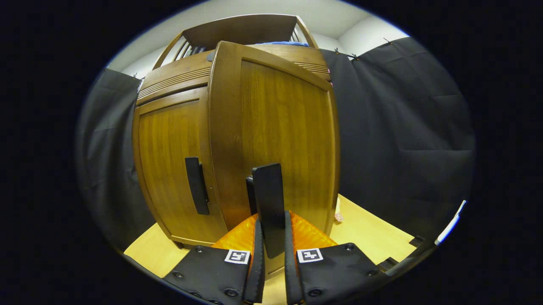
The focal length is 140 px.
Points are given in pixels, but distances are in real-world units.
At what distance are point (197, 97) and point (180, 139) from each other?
0.12 meters

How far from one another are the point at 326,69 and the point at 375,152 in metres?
0.94

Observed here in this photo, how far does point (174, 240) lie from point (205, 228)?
19.7cm

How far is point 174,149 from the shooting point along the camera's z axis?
10.24 inches

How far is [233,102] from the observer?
0.446 feet

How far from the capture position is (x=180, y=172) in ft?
0.88

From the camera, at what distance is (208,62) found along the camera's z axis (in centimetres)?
24.9

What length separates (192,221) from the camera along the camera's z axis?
0.29m

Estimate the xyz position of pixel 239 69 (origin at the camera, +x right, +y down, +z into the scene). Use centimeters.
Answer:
(-4.2, -12.1, 13.3)

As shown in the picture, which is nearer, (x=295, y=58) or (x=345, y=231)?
(x=295, y=58)

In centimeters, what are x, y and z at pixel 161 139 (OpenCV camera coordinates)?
(-27.6, -4.7, 25.1)

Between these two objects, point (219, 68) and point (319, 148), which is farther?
point (319, 148)

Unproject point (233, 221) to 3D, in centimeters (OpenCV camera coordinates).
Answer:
(-4.9, 9.3, 14.5)

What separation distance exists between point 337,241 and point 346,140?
0.81 m

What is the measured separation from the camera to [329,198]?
31.5cm

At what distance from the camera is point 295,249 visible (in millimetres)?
71

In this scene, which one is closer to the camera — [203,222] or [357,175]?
[203,222]

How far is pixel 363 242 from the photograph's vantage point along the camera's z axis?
35.3 centimetres

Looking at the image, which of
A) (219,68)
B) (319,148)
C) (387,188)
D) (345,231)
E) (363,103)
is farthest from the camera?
(363,103)

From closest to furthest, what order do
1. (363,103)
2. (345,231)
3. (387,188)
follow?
(345,231)
(387,188)
(363,103)

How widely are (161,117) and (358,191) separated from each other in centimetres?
132.4

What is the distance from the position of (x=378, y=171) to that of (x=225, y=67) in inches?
46.80

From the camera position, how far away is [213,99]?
0.12m
